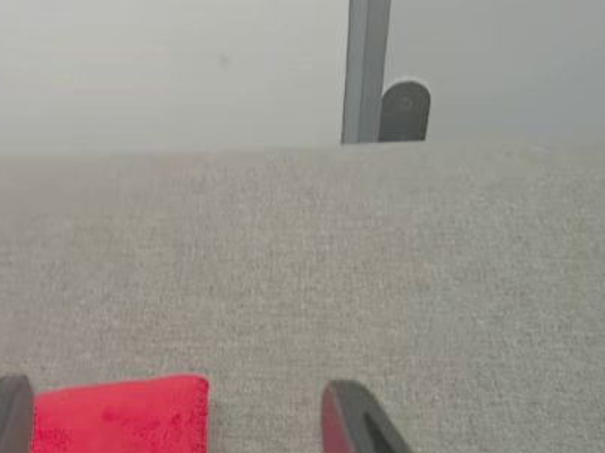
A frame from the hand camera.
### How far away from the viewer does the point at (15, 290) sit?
approximately 31.9 cm

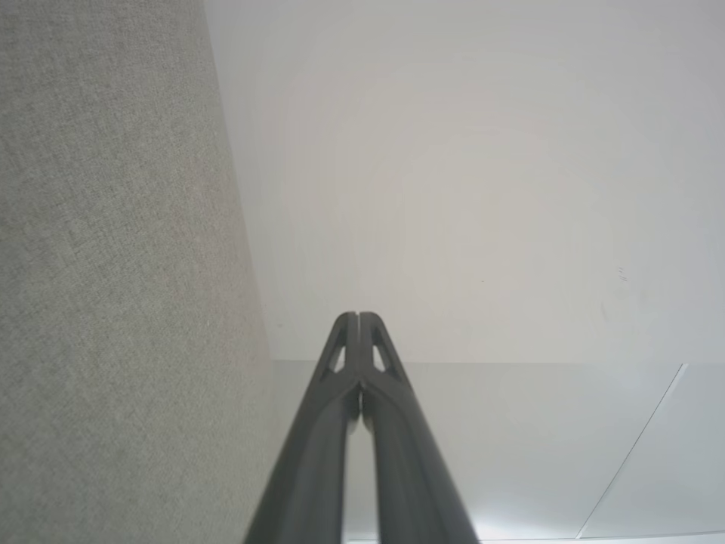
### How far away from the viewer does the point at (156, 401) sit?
approximately 22.0 cm

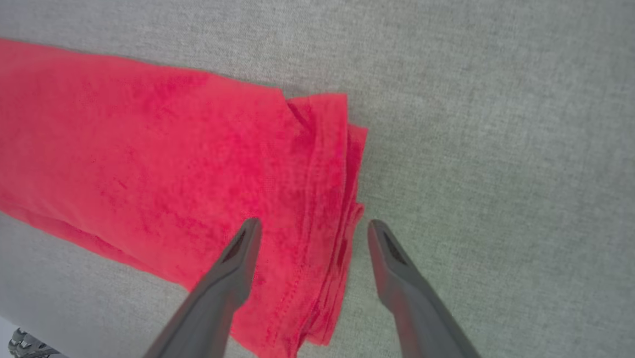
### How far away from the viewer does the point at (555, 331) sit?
approximately 13.2 cm

